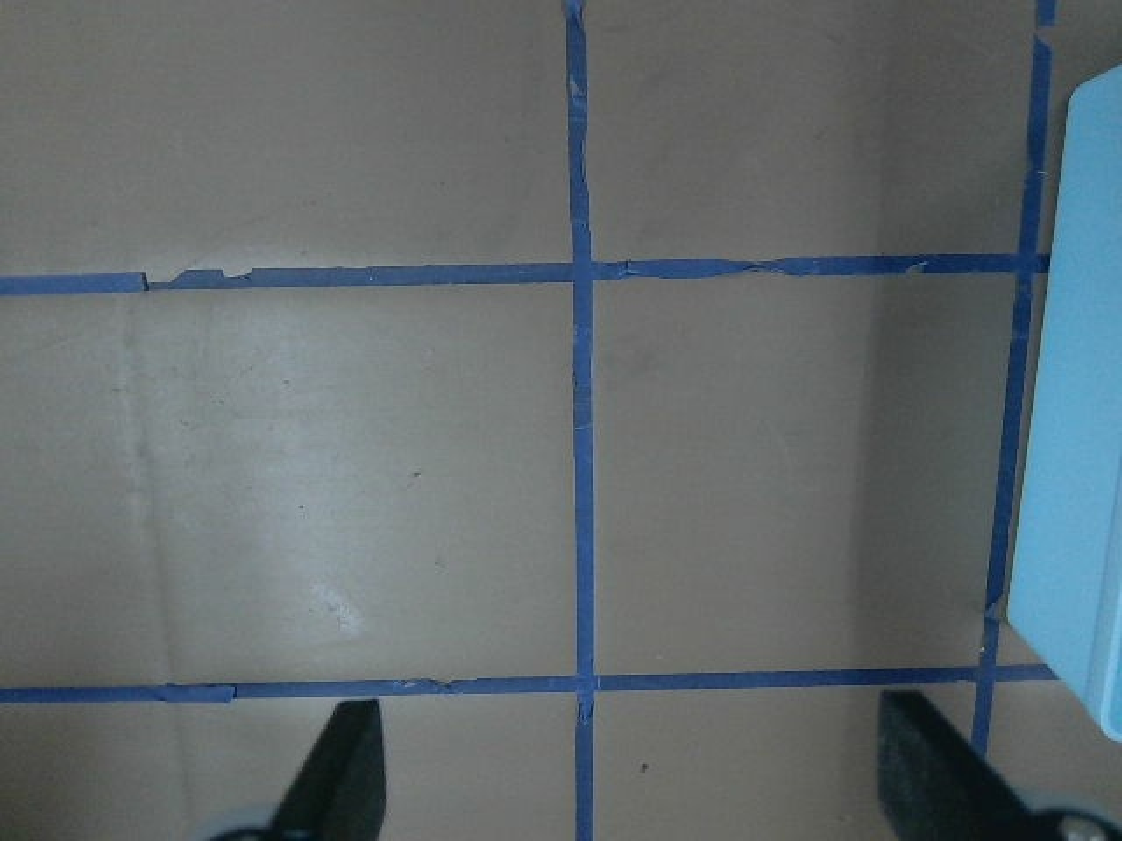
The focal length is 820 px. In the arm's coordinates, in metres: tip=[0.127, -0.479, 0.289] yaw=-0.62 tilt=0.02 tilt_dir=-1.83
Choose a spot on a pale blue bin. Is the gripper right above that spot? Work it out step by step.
Pale blue bin: pixel (1065, 600)
Going straight down, the gripper lands at: (583, 454)
Offset right in the picture ≈ 0.244 m
Offset up in the picture ≈ -0.074 m
Picture right, in the arm's axes = (cos(yaw), sin(yaw)) = (cos(-0.62), sin(-0.62)) = (0.814, -0.581)
Picture up, in the arm's axes = (-sin(yaw), cos(yaw)) = (0.581, 0.814)
Move = offset right × picture right + offset up × picture up = 0.244 × (0.814, -0.581) + (-0.074) × (0.581, 0.814) = (0.156, -0.202) m
Target = tip + move = (0.127, -0.479) + (0.156, -0.202) = (0.283, -0.681) m
Length of the move = √(0.156² + (-0.202)²) = 0.255 m
Lined up (within 0.02 m)? 0.255 ≥ 0.02, so no
